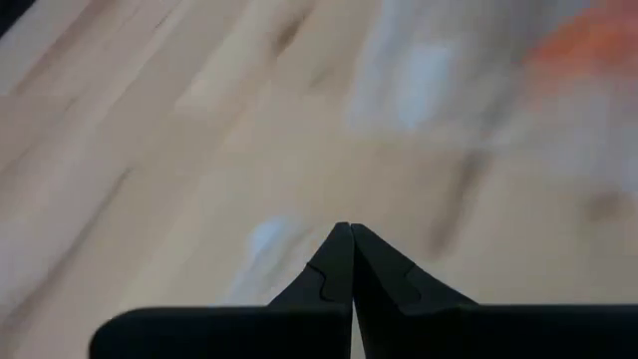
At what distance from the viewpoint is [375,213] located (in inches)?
6.01

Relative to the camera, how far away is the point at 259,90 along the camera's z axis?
0.19m

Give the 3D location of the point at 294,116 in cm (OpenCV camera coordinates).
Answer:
(-1.5, -3.7, 17.8)

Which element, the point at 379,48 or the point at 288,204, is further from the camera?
the point at 379,48

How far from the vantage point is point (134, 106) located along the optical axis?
20.1 centimetres

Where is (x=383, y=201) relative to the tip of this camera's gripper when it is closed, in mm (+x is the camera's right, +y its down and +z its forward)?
(19, -10, 44)

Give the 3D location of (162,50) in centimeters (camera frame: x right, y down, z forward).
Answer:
(-10.5, -8.8, 21.2)

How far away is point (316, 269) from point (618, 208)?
0.466 feet

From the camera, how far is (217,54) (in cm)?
20.2

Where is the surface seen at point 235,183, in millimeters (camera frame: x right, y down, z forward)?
(-45, 1, 171)

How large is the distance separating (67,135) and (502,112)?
0.834 feet

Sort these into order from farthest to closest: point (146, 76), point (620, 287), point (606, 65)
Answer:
point (146, 76), point (606, 65), point (620, 287)

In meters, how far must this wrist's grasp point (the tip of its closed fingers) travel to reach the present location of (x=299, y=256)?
0.05

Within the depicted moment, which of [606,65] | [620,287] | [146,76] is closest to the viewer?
[620,287]

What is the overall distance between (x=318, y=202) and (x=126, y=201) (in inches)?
4.31

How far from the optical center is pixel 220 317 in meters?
0.03

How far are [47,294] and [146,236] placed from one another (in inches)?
2.40

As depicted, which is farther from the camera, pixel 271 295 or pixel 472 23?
pixel 472 23

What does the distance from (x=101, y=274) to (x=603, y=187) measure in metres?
0.24

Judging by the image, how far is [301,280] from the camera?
66 mm

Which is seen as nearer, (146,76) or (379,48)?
(379,48)

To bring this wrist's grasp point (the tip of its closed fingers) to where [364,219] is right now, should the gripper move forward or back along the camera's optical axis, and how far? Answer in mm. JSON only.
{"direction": "forward", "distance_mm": 43}

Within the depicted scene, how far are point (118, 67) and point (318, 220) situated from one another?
0.17 m

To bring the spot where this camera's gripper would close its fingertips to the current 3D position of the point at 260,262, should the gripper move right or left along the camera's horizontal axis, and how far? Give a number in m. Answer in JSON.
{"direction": "left", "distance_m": 0.039}

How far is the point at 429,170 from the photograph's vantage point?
0.15m

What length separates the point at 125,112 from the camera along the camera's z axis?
20.0cm

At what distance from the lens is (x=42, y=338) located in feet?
0.53
